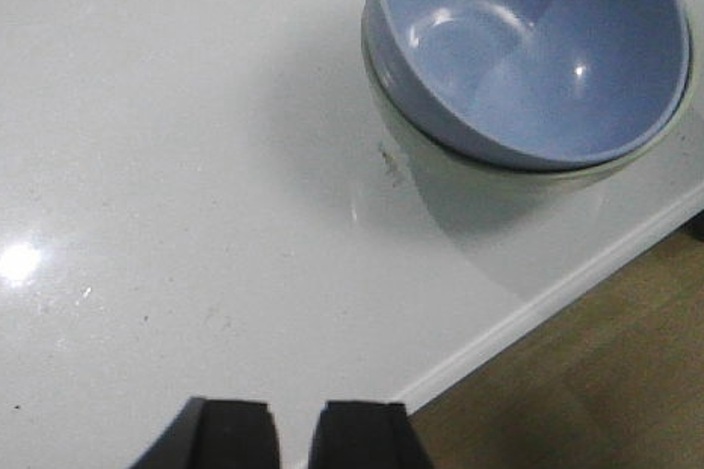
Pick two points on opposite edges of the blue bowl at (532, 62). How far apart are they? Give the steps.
Physical size: about 12.7 cm
Edges: (372, 62), (689, 62)
Apparent size = 689 - 372 = 317 px
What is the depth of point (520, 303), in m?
0.318
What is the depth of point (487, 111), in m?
0.325
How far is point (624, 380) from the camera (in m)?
1.081
